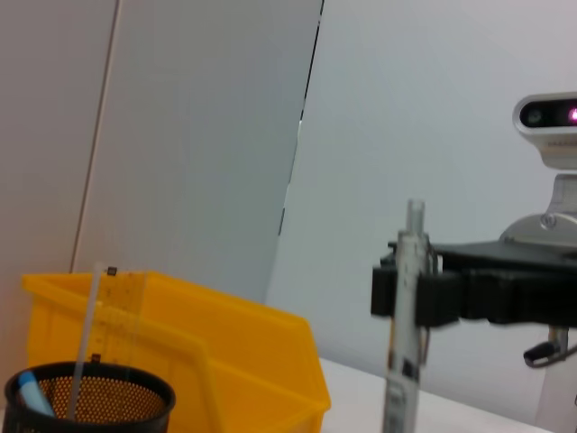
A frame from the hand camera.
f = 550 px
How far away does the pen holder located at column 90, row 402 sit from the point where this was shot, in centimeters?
Maybe 31.9cm.

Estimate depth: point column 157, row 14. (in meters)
It's about 0.537m away.

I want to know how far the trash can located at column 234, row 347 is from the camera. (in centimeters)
The trash can located at column 234, row 347 sits about 48.3cm away.

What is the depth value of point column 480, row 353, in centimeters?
Looks like 73.8cm.

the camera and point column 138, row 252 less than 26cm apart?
no

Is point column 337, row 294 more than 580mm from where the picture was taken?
yes

